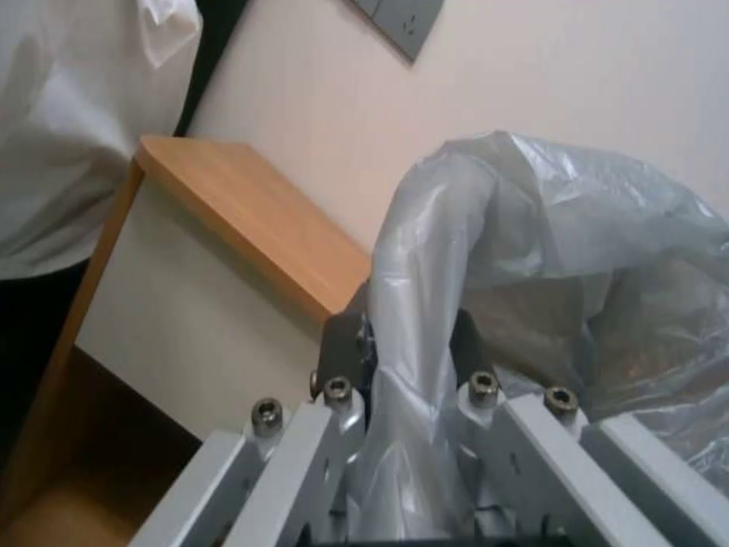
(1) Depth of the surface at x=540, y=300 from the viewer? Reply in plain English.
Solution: 161 mm from the camera.
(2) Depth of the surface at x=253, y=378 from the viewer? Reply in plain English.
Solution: 359 mm from the camera.
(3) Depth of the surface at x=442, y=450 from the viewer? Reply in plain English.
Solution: 100 mm from the camera.
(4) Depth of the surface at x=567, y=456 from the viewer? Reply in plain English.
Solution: 72 mm from the camera.
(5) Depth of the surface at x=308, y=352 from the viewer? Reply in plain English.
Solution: 355 mm from the camera.
